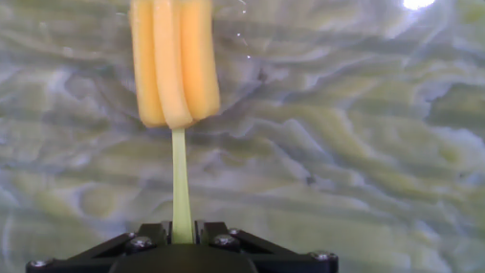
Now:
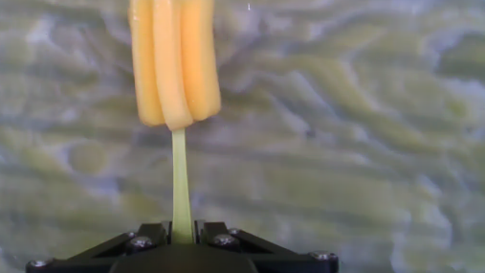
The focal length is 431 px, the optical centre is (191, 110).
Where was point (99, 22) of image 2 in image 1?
[111, 74]
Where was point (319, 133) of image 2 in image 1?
[319, 179]
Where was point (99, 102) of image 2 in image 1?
[108, 147]
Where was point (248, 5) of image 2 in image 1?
[248, 56]
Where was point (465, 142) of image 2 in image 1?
[460, 187]
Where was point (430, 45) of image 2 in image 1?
[421, 95]
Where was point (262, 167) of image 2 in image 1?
[264, 210]
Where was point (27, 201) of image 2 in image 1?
[38, 242]
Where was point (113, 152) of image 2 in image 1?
[121, 195]
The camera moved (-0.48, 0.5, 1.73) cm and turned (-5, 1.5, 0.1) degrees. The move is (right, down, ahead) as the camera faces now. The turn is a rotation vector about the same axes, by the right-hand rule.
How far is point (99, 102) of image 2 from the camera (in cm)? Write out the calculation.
Same point in image 1: (108, 147)
Lens distortion: small
With the camera's turn undone = (108, 147) rotated by (5, -1.5, -0.1) degrees = (97, 110)
Parallax in y = 110 - 102 = 8 px, too small to triangulate
Estimated depth ≈ 29.1 cm
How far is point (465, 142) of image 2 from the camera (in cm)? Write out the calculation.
Same point in image 1: (460, 187)
Lens distortion: small
With the camera's turn undone = (460, 187) rotated by (5, -1.5, -0.1) degrees = (442, 147)
Parallax in x = 442 - 465 = -23 px
Pixels from centre = 442 - 191 = 251 px
Depth = (focal length × move right - pixels from centre × move ahead) / parallax = (431 × (-0.48) - 251 × 1.73) / (-23) = (-206.88 - 434.23) / (-23) = -641.11 / (-23) = 27.9 cm
